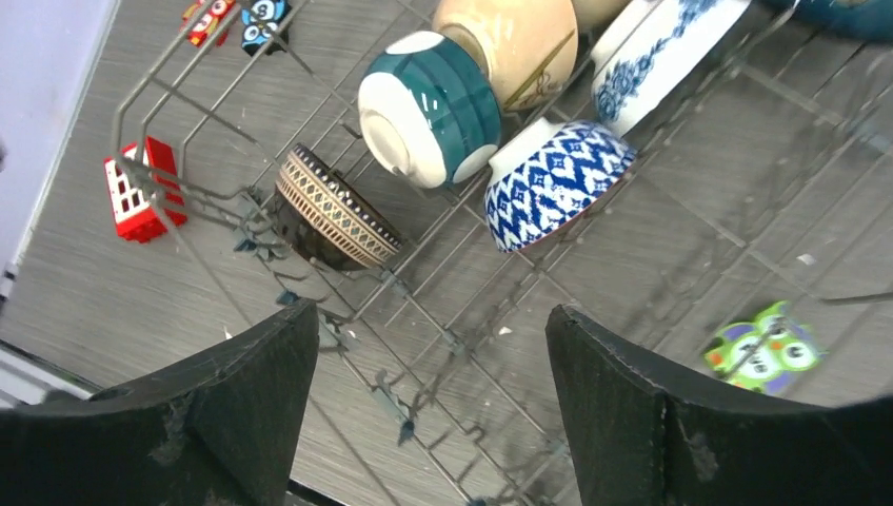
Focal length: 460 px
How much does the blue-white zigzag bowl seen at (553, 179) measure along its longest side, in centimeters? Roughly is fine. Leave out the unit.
10
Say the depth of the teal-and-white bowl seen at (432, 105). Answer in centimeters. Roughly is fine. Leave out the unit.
29
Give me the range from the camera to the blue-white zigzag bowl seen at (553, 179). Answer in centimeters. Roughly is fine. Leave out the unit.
28
